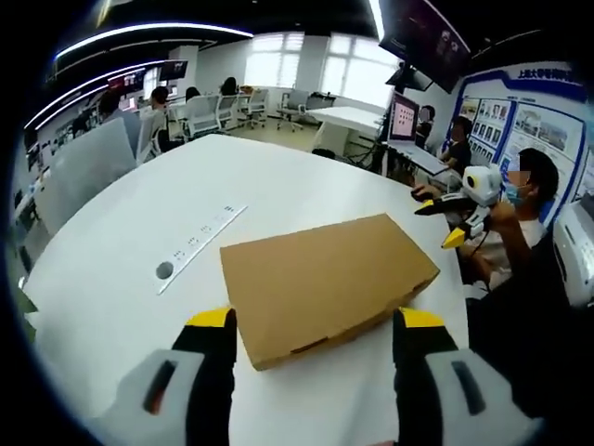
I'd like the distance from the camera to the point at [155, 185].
459mm
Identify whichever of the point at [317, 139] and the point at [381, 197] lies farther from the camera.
the point at [317, 139]
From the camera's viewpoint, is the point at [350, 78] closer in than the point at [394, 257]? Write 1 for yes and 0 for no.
0
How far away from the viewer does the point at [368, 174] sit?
727mm
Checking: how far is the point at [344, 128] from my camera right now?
2566mm
